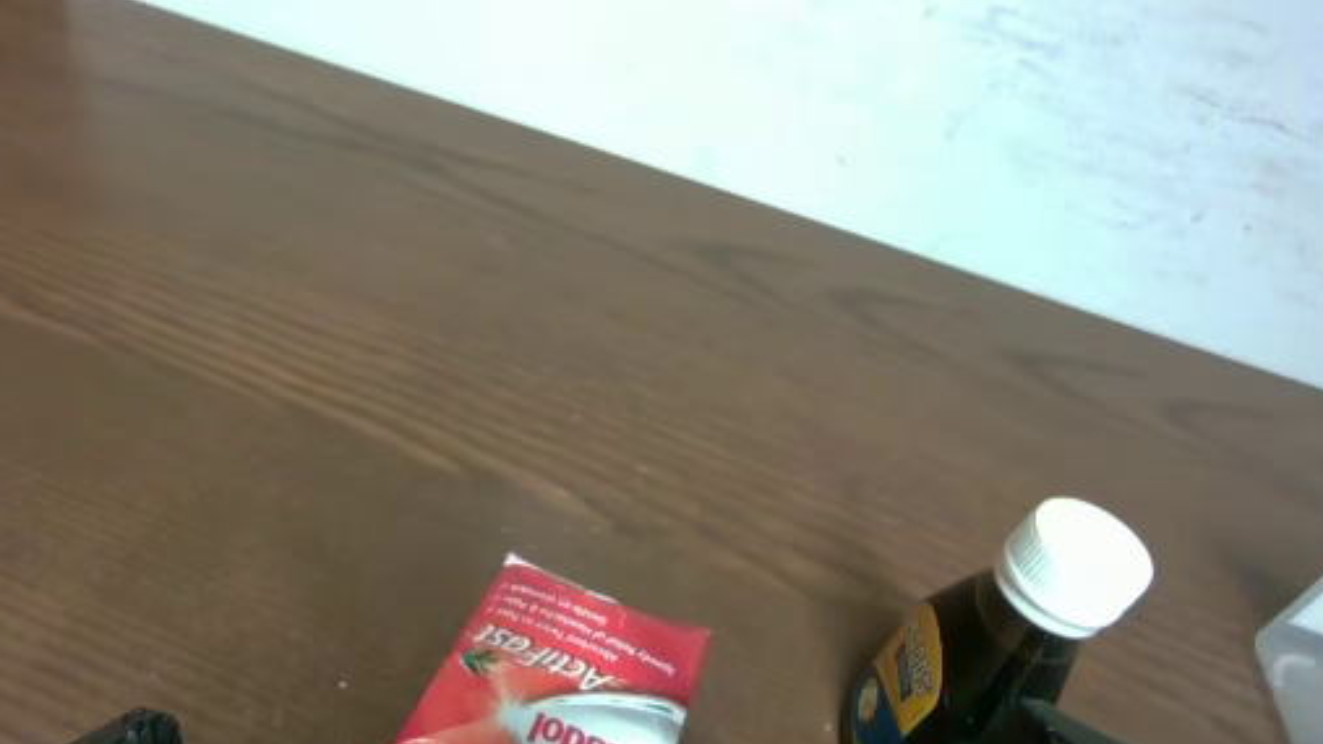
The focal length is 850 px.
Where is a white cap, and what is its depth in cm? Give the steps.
Pixel: (1076, 570)
Endpoints: (1024, 520), (1118, 614)
Apparent size = √((1118 − 1024)² + (614 − 520)²) = 133 px
Actual size ≈ 3.0 cm
Distance from the camera = focal length × actual size ÷ apparent size = 850 × 3.0 ÷ 133 = 19.2 cm
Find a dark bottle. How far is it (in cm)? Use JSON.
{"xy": [985, 648], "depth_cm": 22.1}
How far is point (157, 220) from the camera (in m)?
0.422
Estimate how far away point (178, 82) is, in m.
0.541
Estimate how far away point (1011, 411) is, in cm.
46.3
